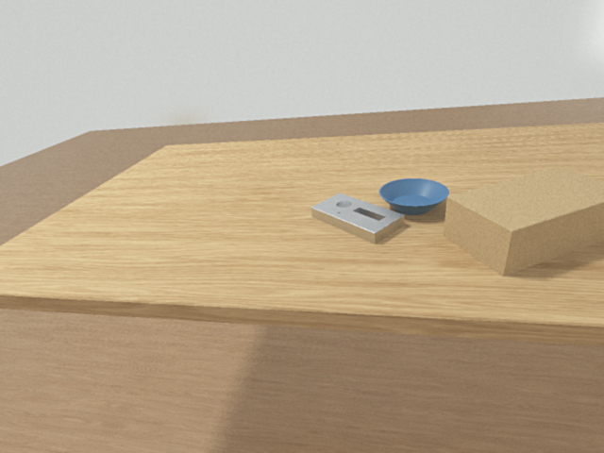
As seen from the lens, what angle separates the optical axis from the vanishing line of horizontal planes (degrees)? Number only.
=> 29
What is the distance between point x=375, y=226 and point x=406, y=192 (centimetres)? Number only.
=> 15
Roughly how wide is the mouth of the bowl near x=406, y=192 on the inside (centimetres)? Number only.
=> 11
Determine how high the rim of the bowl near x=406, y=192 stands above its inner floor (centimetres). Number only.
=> 2
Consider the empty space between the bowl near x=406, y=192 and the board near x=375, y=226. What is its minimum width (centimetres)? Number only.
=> 1
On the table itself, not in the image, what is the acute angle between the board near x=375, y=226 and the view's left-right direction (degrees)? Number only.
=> 49
